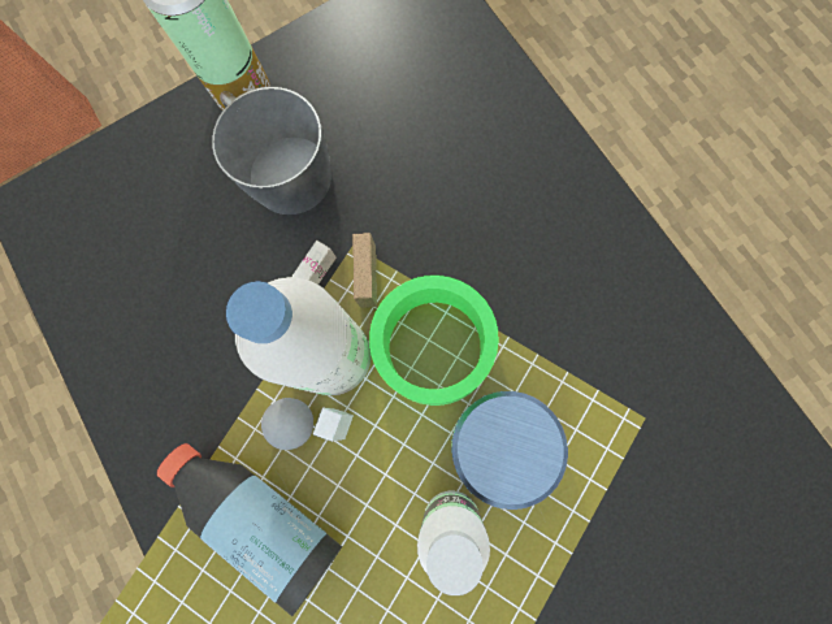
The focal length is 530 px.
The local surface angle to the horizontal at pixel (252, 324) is 0 deg.
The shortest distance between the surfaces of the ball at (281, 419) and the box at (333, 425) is 0.9 cm.
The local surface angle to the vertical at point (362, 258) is 90 deg.
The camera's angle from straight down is 12 deg.
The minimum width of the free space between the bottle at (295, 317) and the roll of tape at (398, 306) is 0.5 cm.
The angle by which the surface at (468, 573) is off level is 0 deg.
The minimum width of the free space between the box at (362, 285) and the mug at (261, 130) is 5.2 cm.
